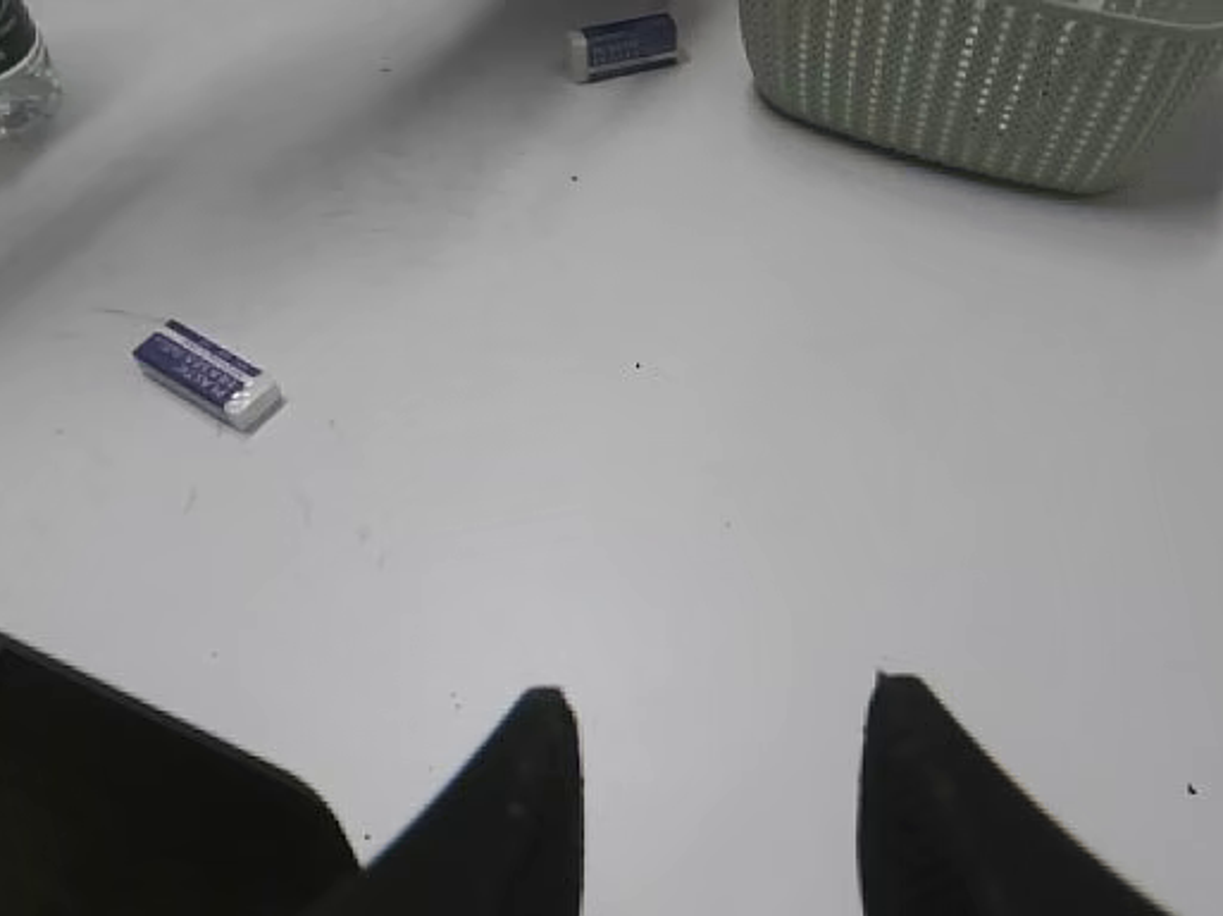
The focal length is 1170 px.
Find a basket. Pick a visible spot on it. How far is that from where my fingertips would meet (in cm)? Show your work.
Where the fingertips would meet: at (727, 773), depth ≈ 12.1 cm
Basket: at (1050, 94), depth ≈ 45.5 cm
Forward = object depth - fingertip depth = 45.5 - 12.1 = 33.4 cm
Right of the fingertips ≈ 12.1 cm
Down from the fingertips ≈ -19.3 cm
Total distance = √(forward² + right² + down²) = √(33.4² + 12.1² + (-19.3)²) = 40.4 cm
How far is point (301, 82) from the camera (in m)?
0.510
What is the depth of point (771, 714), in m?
0.363
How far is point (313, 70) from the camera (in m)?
0.515
